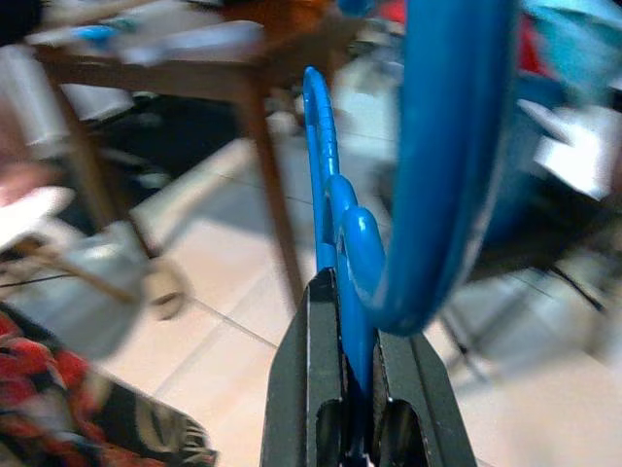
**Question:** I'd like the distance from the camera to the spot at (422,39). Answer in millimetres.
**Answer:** 53 millimetres

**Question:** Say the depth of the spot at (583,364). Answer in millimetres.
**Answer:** 892 millimetres

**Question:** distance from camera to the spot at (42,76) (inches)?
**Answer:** 35.4 inches

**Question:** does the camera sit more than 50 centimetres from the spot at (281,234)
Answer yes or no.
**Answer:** yes

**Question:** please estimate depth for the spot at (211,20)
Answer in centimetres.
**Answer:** 89.8 centimetres

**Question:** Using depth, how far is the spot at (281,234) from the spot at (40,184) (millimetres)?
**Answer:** 689 millimetres

